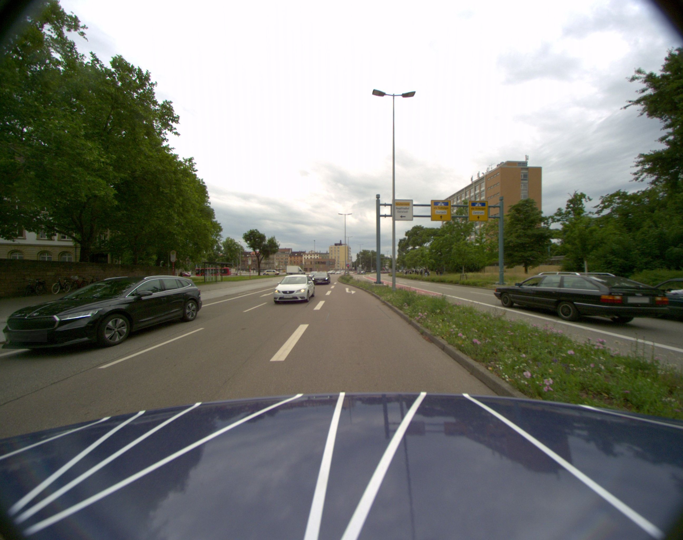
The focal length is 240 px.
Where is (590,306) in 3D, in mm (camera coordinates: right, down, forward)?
(6656, 901, 6451)

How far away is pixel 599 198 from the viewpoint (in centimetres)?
2746

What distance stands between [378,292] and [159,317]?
10.9 meters

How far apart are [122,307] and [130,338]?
32.9 inches

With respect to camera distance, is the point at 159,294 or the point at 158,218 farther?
the point at 158,218

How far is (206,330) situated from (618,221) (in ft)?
106

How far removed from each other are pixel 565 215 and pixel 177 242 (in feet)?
153

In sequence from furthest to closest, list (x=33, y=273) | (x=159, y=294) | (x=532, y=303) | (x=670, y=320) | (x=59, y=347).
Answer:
(x=33, y=273) → (x=532, y=303) → (x=159, y=294) → (x=670, y=320) → (x=59, y=347)

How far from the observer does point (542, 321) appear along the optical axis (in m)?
7.73

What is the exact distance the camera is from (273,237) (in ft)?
190

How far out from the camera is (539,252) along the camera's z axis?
34852 millimetres

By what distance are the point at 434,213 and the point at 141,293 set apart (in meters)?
19.5

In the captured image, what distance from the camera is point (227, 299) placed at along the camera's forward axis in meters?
16.1

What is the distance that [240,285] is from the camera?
27.4 m

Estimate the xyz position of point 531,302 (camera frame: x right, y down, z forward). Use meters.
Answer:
(6.66, 1.06, 8.45)

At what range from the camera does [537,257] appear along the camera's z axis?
31610mm

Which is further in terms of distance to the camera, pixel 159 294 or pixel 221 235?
pixel 221 235

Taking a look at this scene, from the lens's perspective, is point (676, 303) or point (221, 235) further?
point (221, 235)

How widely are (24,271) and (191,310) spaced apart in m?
14.9

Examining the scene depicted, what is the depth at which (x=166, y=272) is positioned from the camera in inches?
1515

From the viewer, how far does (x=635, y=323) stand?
5.42 m

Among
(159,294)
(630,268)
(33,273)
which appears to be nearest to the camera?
(159,294)

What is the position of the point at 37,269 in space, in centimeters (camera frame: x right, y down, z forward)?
(-1912, -21, 1499)
